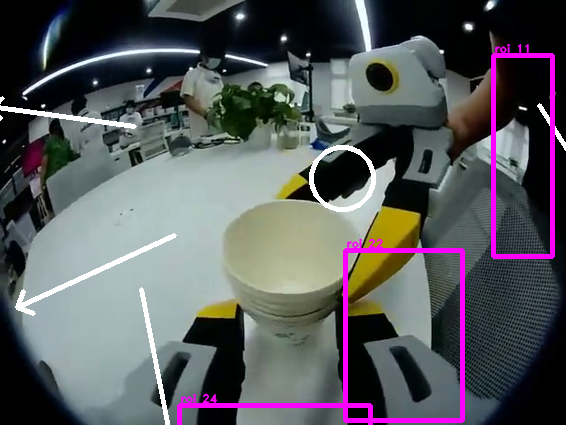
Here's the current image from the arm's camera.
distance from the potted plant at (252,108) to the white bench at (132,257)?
Somewhere around 610 mm.
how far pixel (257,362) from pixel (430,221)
Close to 330 mm.
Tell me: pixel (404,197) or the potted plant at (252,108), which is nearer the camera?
Pixel (404,197), by the look of it.
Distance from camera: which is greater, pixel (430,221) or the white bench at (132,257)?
I'd go with pixel (430,221).
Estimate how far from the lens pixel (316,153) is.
Maybe 677 mm.
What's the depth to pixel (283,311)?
Approximately 74 mm.
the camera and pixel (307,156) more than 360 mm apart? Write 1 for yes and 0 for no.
1
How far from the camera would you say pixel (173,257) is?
It's about 231 mm away.
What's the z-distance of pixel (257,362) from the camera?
Somewhere near 124 mm.
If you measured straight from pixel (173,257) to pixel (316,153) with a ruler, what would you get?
That's roughly 598 mm.
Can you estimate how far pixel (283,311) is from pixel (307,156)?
Looks like 623 mm.
